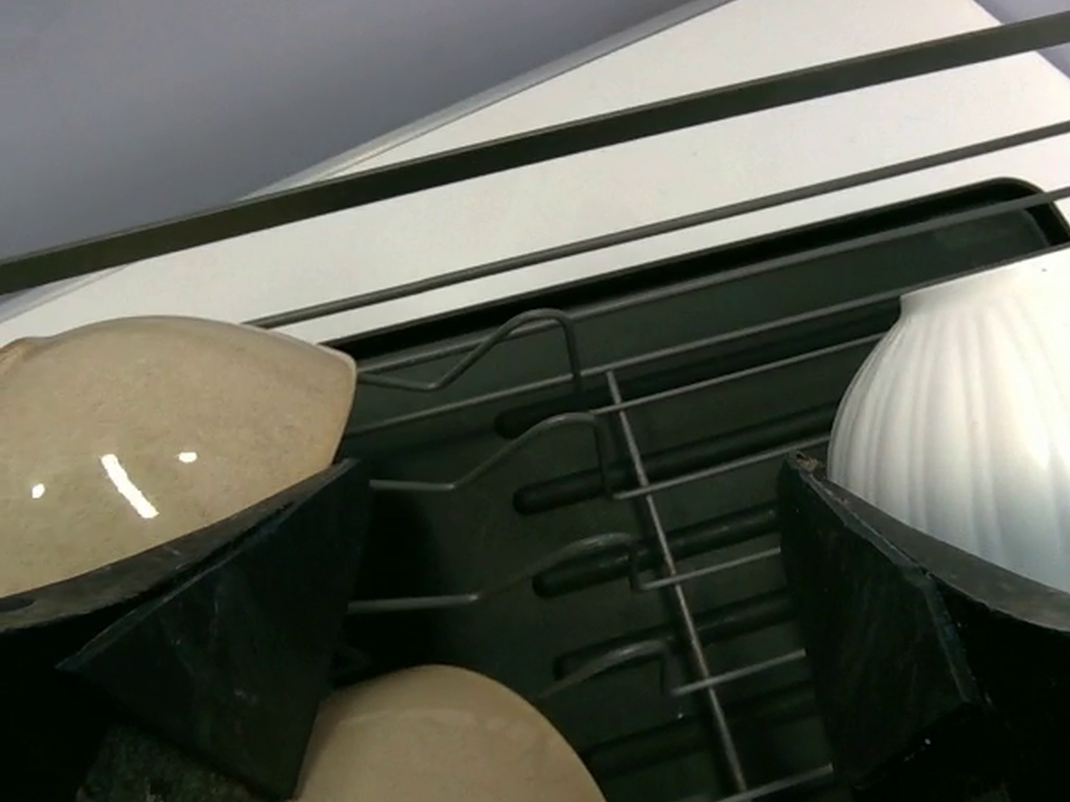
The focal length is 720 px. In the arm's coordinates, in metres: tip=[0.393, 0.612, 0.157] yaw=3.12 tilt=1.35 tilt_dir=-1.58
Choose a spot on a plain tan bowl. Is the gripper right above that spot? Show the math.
Plain tan bowl: at (431, 748)
Going straight down, the gripper lands at: (586, 588)
Offset right in the image ~ -0.024 m
Offset up in the image ~ -0.052 m
Image right, in the arm's axes = (cos(yaw), sin(yaw)) = (cos(3.12), sin(3.12)) = (-1.000, 0.022)
Image up, in the arm's axes = (-sin(yaw), cos(yaw)) = (-0.022, -1.000)
Move = offset right * image right + offset up * image up = -0.024 * (-1.000, 0.022) + (-0.052) * (-0.022, -1.000) = (0.025, 0.051) m
New position = tip + move = (0.393, 0.612) + (0.025, 0.051) = (0.418, 0.663) m
Distance to move = sqrt(0.025**2 + 0.051**2) = 0.057 m
Lined up (within 0.02 m)? 0.057 >= 0.02, so no
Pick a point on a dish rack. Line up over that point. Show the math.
Dish rack: at (573, 446)
Going straight down, the gripper lands at: (586, 588)
Offset right in the image ~ -0.005 m
Offset up in the image ~ 0.050 m
Image right, in the arm's axes = (cos(yaw), sin(yaw)) = (cos(3.12), sin(3.12)) = (-1.000, 0.022)
Image up, in the arm's axes = (-sin(yaw), cos(yaw)) = (-0.022, -1.000)
Move = offset right * image right + offset up * image up = -0.005 * (-1.000, 0.022) + 0.050 * (-0.022, -1.000) = (0.004, -0.050) m
New position = tip + move = (0.393, 0.612) + (0.004, -0.050) = (0.397, 0.562) m
Distance to move = sqrt(0.004**2 + (-0.050)**2) = 0.050 m
Lined up before moving (within 0.02 m)? 0.050 >= 0.02, so no
